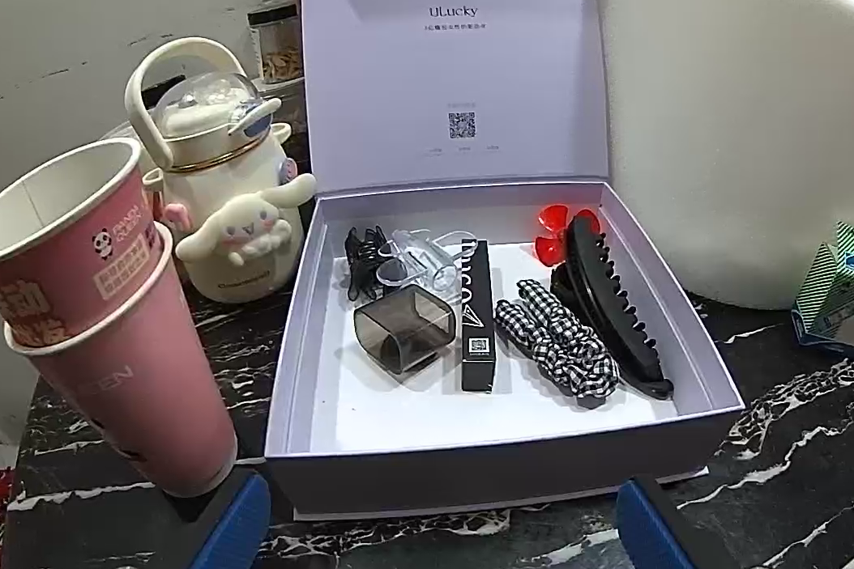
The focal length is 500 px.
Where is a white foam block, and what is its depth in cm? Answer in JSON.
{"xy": [756, 133], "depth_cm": 25.1}
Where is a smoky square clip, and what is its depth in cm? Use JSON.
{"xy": [405, 331], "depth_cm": 27.8}
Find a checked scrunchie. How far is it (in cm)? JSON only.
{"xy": [555, 343], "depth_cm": 28.3}
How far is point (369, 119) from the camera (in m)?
0.333
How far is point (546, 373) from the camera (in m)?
0.296
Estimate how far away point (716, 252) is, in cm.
31.4
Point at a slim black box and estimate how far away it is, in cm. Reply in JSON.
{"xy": [478, 317], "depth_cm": 29.5}
